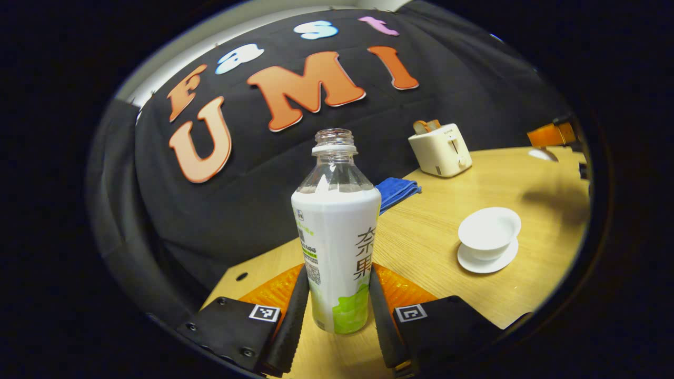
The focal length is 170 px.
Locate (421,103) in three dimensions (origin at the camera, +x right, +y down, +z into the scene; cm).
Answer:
(34.5, -40.9, 53.1)

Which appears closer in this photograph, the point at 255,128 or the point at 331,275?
the point at 331,275

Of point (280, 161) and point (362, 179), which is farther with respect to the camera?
point (280, 161)

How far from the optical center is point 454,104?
537 mm

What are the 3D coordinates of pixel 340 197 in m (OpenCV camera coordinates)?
(0.002, 0.003, 0.086)

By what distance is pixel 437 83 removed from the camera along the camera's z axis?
49.0cm

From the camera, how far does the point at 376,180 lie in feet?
1.959

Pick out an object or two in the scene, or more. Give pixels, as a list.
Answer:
- wooden table (532, 179)

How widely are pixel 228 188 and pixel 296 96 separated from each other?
43.2 centimetres

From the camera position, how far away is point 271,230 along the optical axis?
56.6 cm

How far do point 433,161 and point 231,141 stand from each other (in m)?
0.653

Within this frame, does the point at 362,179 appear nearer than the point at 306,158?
Yes

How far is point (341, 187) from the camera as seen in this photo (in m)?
0.091

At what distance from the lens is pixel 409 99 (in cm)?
52.2

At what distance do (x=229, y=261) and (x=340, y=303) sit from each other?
0.660m

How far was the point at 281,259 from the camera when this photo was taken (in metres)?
0.460

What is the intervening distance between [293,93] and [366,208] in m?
0.579

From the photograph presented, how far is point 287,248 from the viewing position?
0.526m
